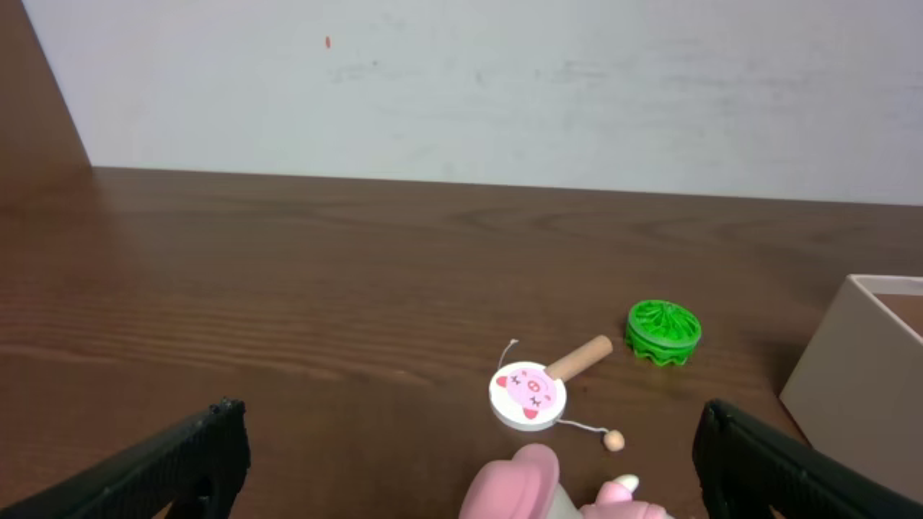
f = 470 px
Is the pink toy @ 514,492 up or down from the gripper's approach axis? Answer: The gripper should go down.
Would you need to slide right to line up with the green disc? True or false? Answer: true
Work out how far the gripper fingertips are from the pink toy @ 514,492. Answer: The gap is 126 millimeters.
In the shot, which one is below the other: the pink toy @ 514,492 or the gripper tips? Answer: The pink toy @ 514,492 appears below the gripper tips in the shot.
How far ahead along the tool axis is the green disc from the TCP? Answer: 215 millimeters from the fingertips.
